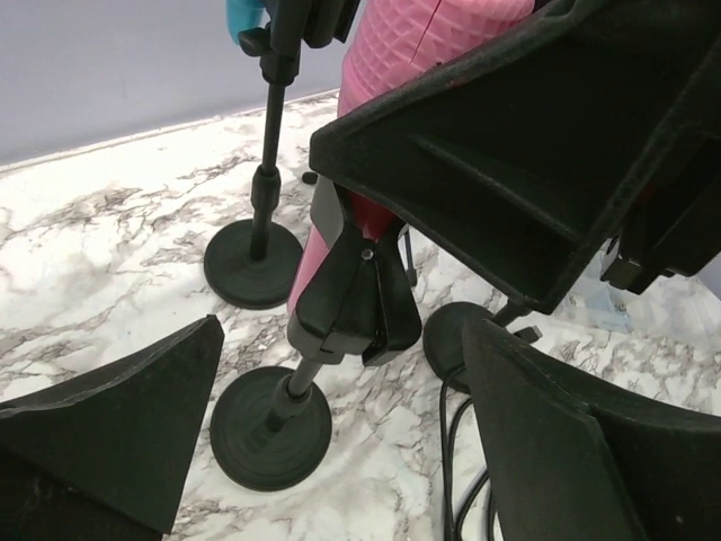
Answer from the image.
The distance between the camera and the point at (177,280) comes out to 0.455 m.
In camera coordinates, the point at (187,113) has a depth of 0.563 m.
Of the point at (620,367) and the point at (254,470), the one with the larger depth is the point at (620,367).
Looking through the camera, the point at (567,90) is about 0.086 m away.
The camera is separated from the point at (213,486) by 0.372 m.
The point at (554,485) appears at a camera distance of 0.082 m.
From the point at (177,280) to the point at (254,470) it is 0.206 m.
